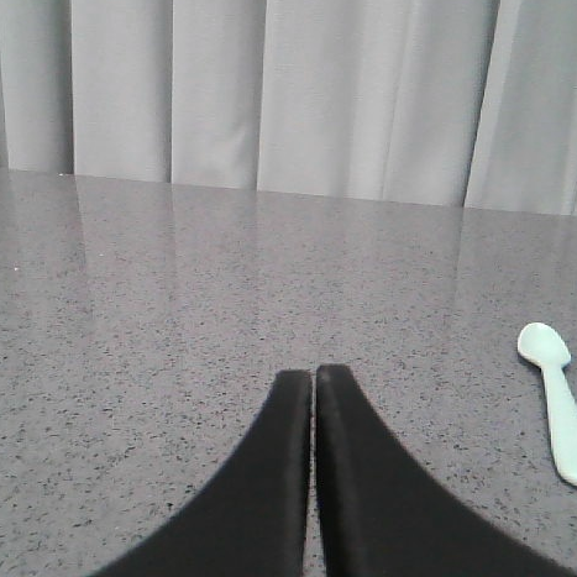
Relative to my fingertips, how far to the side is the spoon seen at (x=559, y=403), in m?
Right 0.144 m

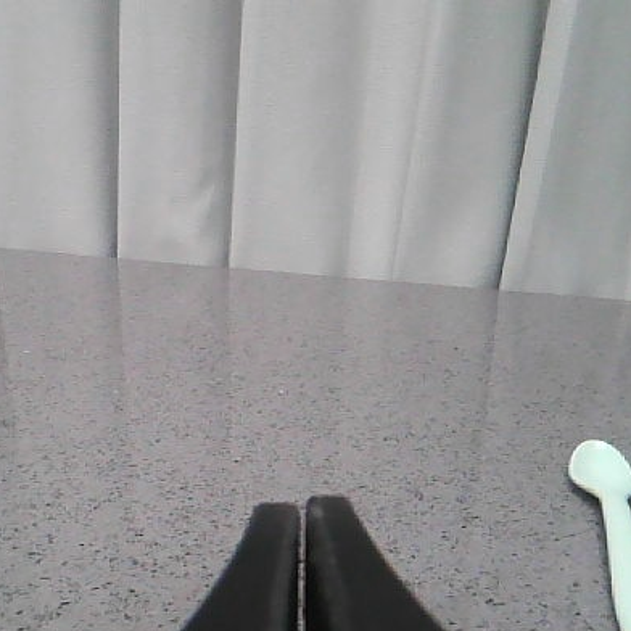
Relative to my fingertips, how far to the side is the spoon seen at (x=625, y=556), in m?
Right 0.142 m

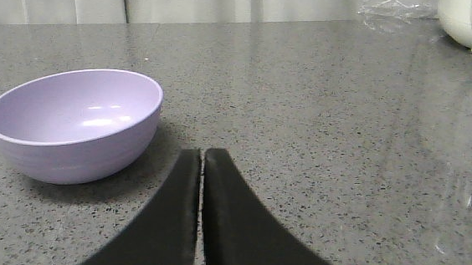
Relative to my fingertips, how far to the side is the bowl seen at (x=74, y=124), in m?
Left 0.112 m

